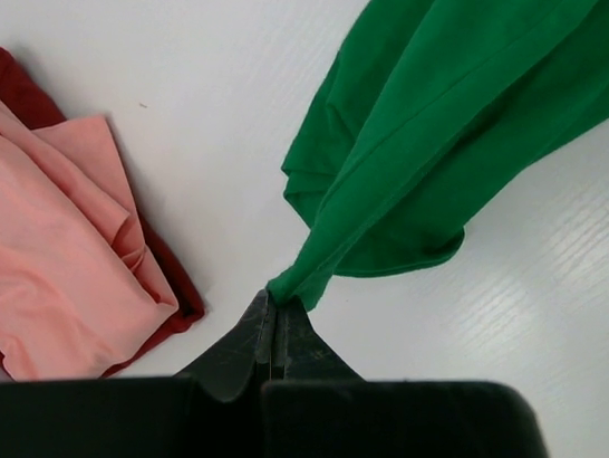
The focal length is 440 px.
Q: Kindly provide the distance between the spot at <41, 202> and the spot at <460, 247>. [inches] Tell me briefly.
A: Approximately 10.5 inches.
Q: Kindly provide the distance between the spot at <572, 76> and the spot at <590, 154>. [inches] Tell me briefly.
A: Approximately 1.6 inches.
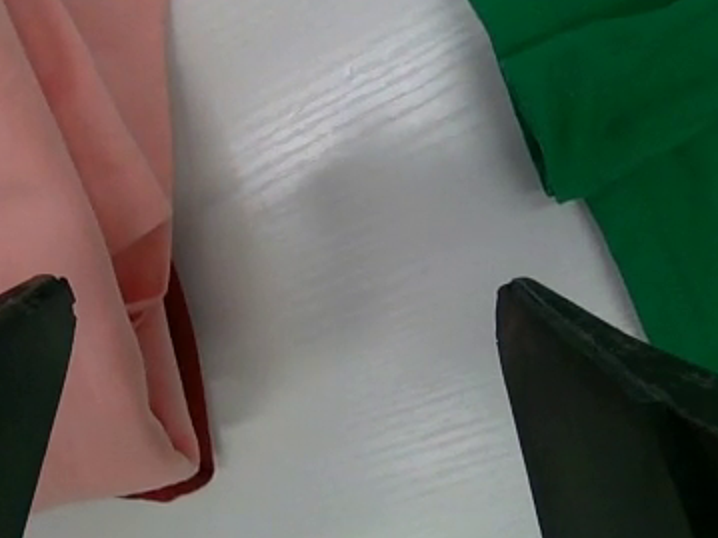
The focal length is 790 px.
Q: Kindly provide the distance between the spot at <69, 131> and the spot at <167, 397>. [inches] Tell me briefly.
A: Approximately 3.1 inches.
Q: Kindly provide the distance between the spot at <717, 481> and the spot at <73, 71>. [inches] Tell me briefly.
A: Approximately 7.1 inches.
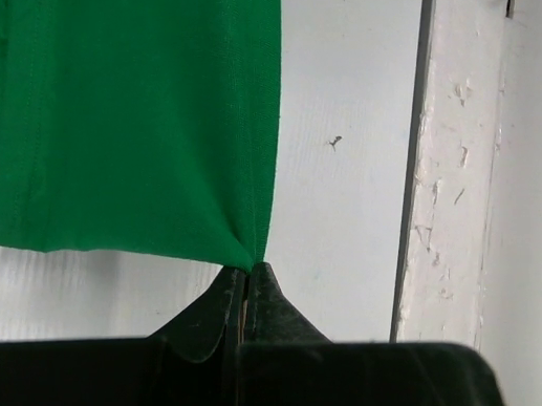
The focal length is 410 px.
Q: Kindly provide the distance between the spot at <137, 57> and the spot at <352, 198>. [inches] Tell me briefly.
A: Approximately 7.6 inches.
Q: Kindly provide the distance between the spot at <400, 23> and the spot at <220, 332>. [inches] Tell me briefly.
A: Approximately 13.9 inches.
